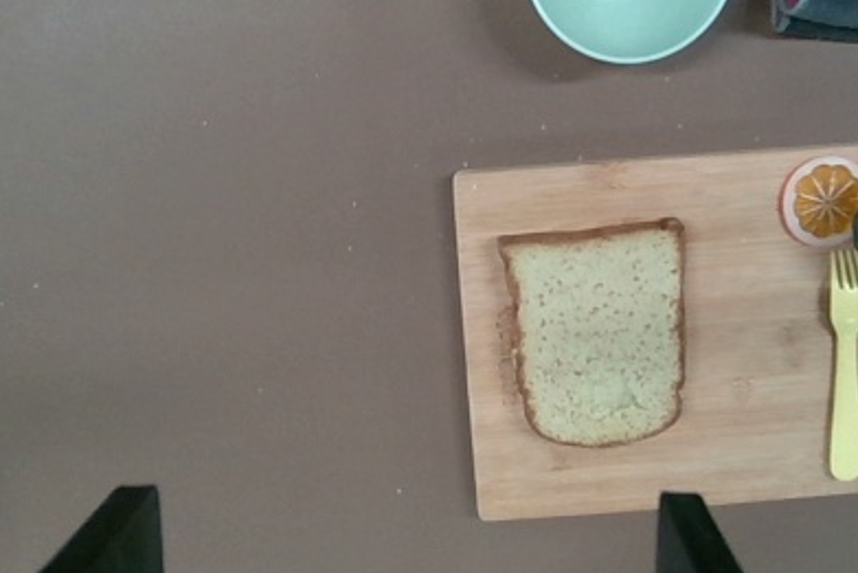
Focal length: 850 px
How far sideways must you move the gripper to be aligned with the dried orange slice?
[A] 9.2 inches left
[B] 9.2 inches right
B

Using the camera on my hand, how far up or down is the dried orange slice from where I point?
[A] 1.0 inches down
[B] 1.0 inches up
B

If the gripper moves 7.7 inches in the direction it points, is it still short of the dried orange slice, or not?
[A] No
[B] Yes
B

